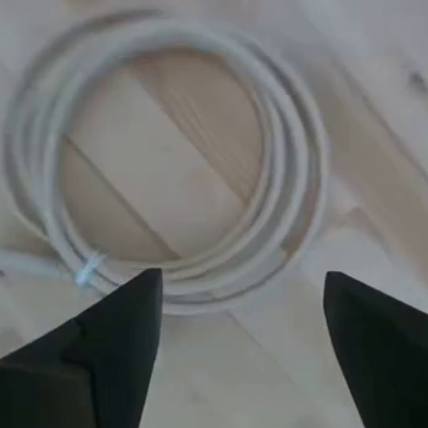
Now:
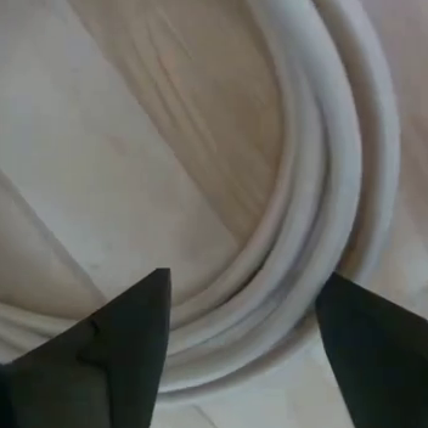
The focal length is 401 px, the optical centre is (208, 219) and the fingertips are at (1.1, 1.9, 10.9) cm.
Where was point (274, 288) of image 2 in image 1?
[262, 228]
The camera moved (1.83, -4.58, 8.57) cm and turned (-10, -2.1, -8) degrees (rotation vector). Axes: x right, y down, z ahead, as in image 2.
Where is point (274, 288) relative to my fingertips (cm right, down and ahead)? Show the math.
Same point in image 1: (262, 228)
Lens distortion: small
With the camera's turn undone = (262, 228) rotated by (10, 2.1, 8) degrees = (281, 166)
Shift in y = 166 − 288 = -122 px
Pixels from centre = 166 − 219 = -53 px
Depth = (focal length × move down − pixels from centre × move ahead) ÷ shift = (401 × (-4.58) − (-53) × 8.57) ÷ (-122) = (-1836.58 − (-454.21)) ÷ (-122) = -1382.37 ÷ (-122) = 11.3 cm
Right of the camera = (x − centre x) × depth ÷ focal length = (274 − 208) × 11.3 ÷ 401 = 1.9 cm
Down from the camera = (y − centre y) × depth ÷ focal length = (288 − 219) × 11.3 ÷ 401 = 1.9 cm
From the fingertips = (right, down, depth) − fingertips = (1.9, 1.9, 11.3) − (1.1, 1.9, 10.9) = (0.8, 0.0, 0.4) cm
Between the fingers? yes
